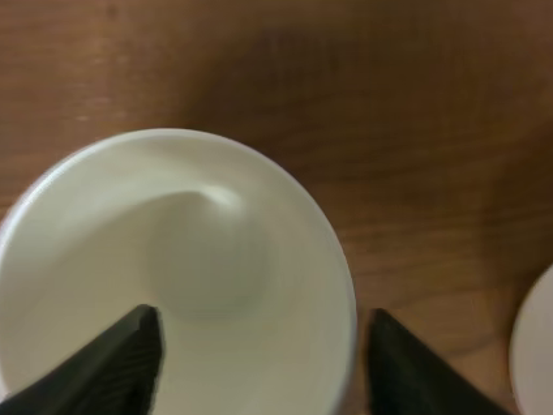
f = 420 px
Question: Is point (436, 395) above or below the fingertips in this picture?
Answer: Below.

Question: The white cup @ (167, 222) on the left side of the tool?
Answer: Yes

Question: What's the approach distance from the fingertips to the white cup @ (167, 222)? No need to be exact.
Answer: About 7 cm.

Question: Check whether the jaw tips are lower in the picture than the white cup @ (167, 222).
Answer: Yes.

